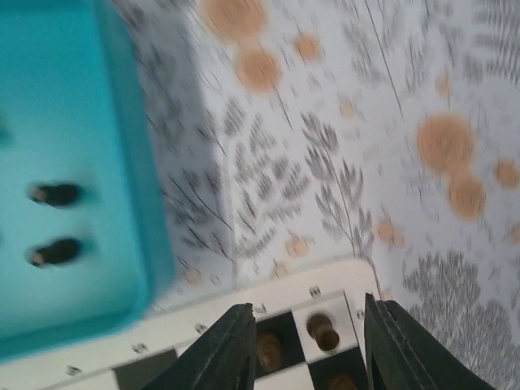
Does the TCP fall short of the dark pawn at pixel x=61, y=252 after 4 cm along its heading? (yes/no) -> Yes
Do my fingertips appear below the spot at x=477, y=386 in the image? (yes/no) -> No
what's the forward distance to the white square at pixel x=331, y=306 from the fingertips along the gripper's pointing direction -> 10.6 cm
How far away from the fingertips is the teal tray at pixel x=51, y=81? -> 21.5 cm
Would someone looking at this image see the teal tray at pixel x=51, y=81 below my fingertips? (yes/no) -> No
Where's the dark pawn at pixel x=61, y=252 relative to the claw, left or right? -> Left
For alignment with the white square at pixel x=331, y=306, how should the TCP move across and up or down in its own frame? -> 0.9 cm right, 9.2 cm down
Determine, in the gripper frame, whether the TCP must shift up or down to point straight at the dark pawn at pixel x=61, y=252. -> Down
